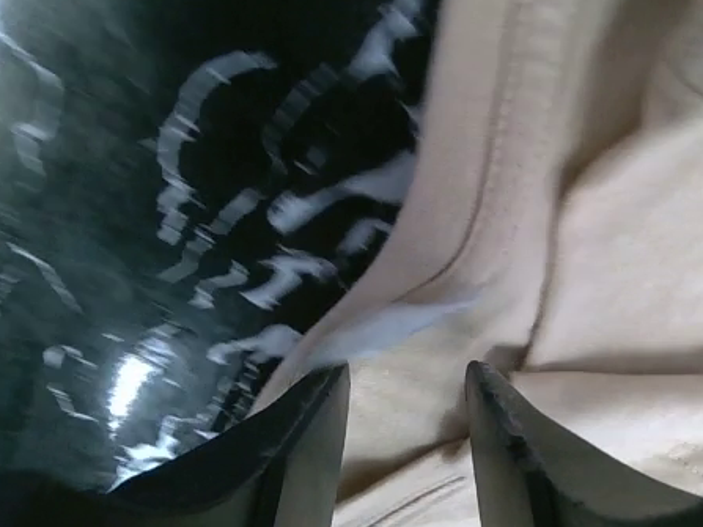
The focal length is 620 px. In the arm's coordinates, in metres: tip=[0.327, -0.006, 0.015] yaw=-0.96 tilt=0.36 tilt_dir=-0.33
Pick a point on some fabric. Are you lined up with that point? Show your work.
Fabric: at (667, 147)
Where the gripper would land: (395, 358)
Offset right in the image ≈ 0.061 m
Offset up in the image ≈ 0.052 m
Image right, in the arm's axes = (cos(yaw), sin(yaw)) = (cos(-0.96), sin(-0.96)) = (0.574, -0.819)
Image up, in the arm's axes = (-sin(yaw), cos(yaw)) = (0.819, 0.574)
Move = offset right * image right + offset up * image up = 0.061 * (0.574, -0.819) + 0.052 * (0.819, 0.574) = (0.078, -0.020) m
New position = tip + move = (0.327, -0.006) + (0.078, -0.020) = (0.405, -0.026) m
Length of the move = sqrt(0.078^2 + (-0.020)^2) = 0.081 m
Lined up (within 0.02 m)? 0.081 >= 0.02, so no
